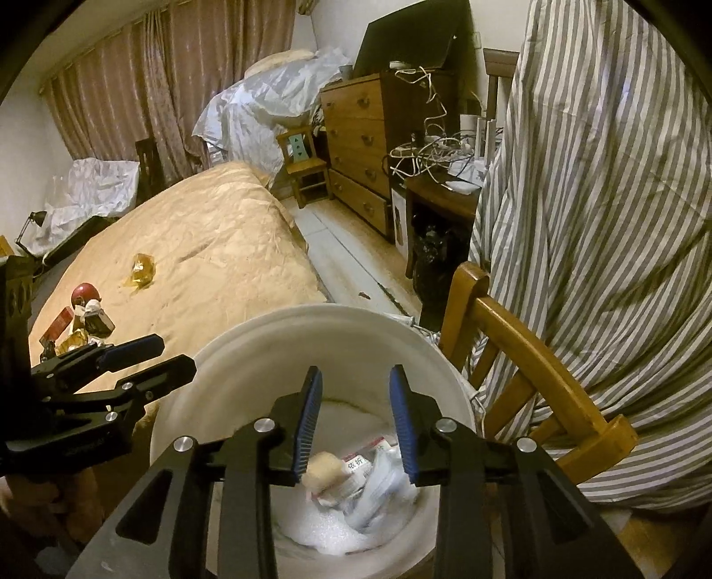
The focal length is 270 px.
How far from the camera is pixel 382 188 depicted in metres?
1.199

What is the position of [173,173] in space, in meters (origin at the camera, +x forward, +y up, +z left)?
(1.876, 1.170, 1.692)

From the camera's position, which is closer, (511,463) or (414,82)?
(511,463)

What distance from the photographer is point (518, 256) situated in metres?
0.487

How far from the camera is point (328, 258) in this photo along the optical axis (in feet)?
4.436

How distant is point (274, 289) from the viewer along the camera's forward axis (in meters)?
0.338

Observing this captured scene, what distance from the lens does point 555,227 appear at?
40.2cm

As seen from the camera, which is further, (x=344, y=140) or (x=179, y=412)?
(x=344, y=140)

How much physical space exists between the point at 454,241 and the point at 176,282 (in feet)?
2.209

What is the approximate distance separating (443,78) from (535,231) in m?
0.863

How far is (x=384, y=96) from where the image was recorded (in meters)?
0.848

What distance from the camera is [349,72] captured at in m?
1.225

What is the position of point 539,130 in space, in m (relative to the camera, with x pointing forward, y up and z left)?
(0.358, 0.328, -0.348)

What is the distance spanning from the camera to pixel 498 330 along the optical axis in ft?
0.849

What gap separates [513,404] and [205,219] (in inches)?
28.36

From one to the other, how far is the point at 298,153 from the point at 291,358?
1.945 meters

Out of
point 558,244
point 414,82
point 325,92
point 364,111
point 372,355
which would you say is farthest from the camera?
point 325,92

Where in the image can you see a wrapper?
[383, 483]
